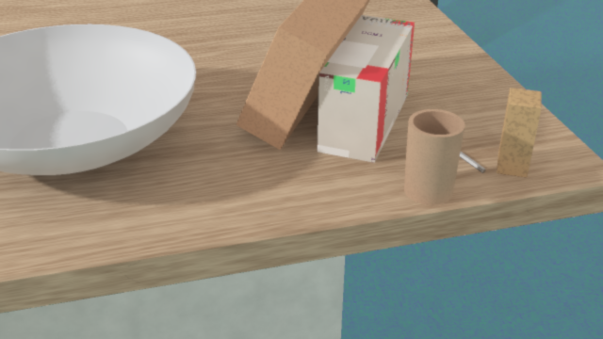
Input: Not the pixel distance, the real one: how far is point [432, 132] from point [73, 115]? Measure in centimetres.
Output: 30.7
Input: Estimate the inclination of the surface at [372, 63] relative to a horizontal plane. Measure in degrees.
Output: 0
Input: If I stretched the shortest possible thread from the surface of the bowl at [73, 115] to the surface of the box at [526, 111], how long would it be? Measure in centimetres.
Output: 23.7
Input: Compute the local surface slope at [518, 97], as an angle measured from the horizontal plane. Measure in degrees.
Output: 0
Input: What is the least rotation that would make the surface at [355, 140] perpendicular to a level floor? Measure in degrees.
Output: 0
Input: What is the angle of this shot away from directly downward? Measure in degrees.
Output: 56
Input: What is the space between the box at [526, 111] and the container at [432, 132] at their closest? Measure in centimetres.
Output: 4.1
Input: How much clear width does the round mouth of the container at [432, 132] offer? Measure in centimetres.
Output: 3.3
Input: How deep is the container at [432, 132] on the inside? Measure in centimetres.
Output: 5.3
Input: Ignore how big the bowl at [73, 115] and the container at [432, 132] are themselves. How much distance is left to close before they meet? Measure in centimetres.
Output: 16.6
